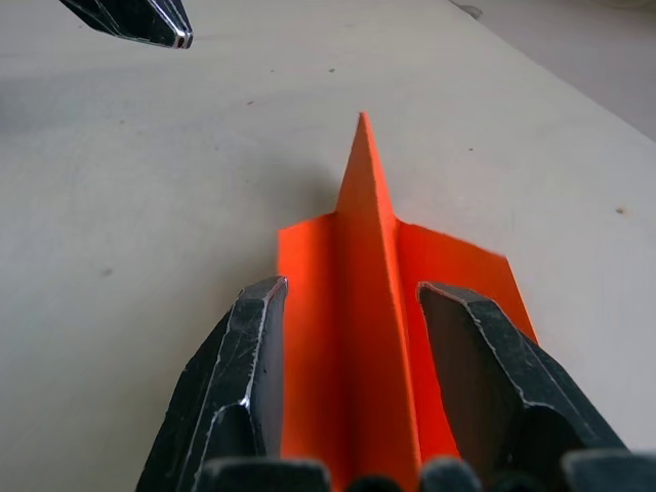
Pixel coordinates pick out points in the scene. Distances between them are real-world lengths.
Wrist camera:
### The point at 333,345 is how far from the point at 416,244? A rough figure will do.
2 in

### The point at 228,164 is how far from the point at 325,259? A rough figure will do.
3 in

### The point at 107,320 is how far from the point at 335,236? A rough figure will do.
3 in

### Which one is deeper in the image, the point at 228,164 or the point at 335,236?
The point at 228,164

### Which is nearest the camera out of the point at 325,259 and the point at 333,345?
The point at 333,345

